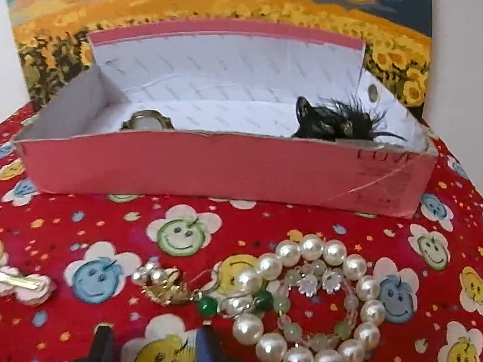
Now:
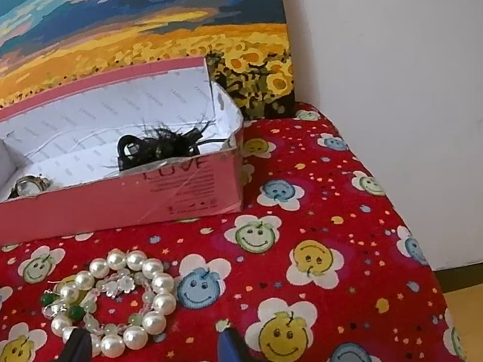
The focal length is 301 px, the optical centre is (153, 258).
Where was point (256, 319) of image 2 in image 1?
[445, 342]
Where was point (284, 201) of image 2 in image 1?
[441, 219]
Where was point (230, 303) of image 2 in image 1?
[424, 321]
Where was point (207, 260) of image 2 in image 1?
[399, 268]
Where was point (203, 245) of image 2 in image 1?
[392, 250]
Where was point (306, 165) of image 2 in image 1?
[447, 186]
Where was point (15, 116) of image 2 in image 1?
[126, 41]
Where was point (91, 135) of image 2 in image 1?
[214, 86]
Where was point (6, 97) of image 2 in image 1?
[112, 19]
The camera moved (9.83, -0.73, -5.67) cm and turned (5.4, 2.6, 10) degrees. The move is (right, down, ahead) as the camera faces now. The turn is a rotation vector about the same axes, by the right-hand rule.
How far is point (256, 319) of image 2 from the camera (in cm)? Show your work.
In image 1: (445, 342)
Lens distortion: too large to triangulate
Estimated depth ≈ 15.6 cm
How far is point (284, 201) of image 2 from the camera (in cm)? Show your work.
In image 1: (441, 219)
Lens distortion: too large to triangulate
Estimated depth ≈ 21.1 cm
